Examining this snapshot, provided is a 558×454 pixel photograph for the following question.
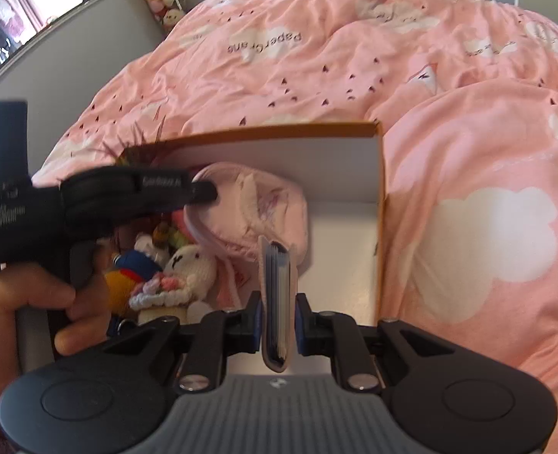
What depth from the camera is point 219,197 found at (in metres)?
0.240

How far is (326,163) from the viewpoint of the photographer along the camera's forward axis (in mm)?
273

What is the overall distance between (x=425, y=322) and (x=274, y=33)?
2.063 ft

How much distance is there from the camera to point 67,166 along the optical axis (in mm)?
415

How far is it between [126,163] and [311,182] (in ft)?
0.737

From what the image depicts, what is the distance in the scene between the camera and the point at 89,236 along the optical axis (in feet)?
0.420

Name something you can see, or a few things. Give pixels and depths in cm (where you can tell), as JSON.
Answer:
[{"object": "small pink card holder", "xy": [279, 299], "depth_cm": 12.8}, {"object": "orange-rimmed white box", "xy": [379, 203]}]

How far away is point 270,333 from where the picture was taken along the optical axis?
125 mm

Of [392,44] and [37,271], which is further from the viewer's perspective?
[392,44]

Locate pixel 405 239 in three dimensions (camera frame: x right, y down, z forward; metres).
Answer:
(0.117, 0.011, 0.248)

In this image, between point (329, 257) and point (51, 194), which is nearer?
point (51, 194)

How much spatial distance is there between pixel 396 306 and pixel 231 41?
2.066 feet

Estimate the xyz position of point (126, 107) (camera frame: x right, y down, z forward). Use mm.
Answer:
(-374, -294, 590)

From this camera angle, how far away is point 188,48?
63.3 centimetres

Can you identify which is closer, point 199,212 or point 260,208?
point 199,212

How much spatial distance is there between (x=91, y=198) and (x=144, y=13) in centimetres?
234.2

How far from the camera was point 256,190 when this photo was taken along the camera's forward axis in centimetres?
26.2

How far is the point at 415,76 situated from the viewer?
0.392 meters
